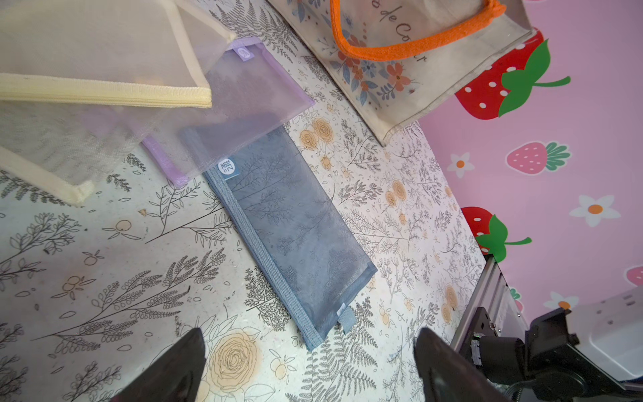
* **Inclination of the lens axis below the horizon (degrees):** 46
